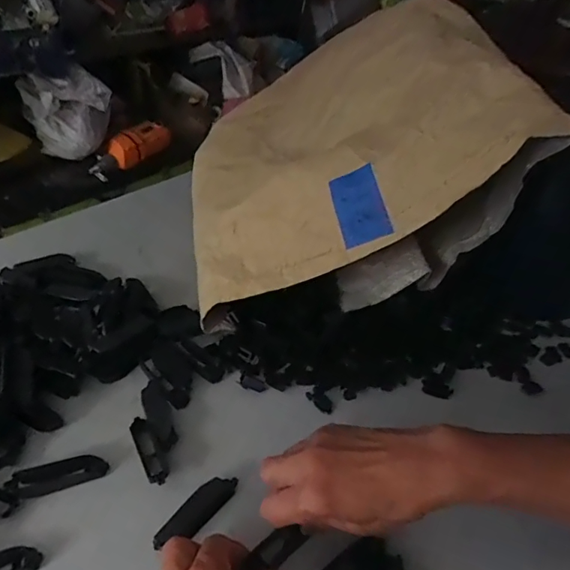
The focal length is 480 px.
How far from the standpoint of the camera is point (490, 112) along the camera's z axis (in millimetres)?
482

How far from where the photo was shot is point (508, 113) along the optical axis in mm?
459

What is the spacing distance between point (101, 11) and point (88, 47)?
0.478ft

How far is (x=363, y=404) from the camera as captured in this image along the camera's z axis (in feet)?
1.58

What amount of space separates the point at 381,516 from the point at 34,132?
174.6 centimetres

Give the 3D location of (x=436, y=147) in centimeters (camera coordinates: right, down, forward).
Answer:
(15.3, -13.9, 48.6)

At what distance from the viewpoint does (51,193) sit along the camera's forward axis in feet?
5.72

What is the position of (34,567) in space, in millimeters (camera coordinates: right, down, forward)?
(-184, 206, 355)

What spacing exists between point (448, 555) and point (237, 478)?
17.2 cm

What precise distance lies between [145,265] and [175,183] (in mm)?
227

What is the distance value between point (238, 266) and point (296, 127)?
32.0cm

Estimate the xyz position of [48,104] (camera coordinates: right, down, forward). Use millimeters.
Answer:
(-794, -606, 1591)

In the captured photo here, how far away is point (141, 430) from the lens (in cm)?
43.8

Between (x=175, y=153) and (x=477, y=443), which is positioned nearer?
(x=477, y=443)

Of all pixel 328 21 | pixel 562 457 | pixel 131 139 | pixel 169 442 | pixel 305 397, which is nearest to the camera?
pixel 562 457

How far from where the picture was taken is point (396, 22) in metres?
0.69

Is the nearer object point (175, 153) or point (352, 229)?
point (352, 229)

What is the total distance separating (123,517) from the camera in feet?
1.25

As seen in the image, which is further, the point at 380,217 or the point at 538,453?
the point at 380,217

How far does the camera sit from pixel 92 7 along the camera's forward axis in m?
1.76

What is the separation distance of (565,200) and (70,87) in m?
1.54

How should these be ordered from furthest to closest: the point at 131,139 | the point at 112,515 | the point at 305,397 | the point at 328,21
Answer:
the point at 328,21
the point at 131,139
the point at 305,397
the point at 112,515

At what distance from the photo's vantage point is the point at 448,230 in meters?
0.55
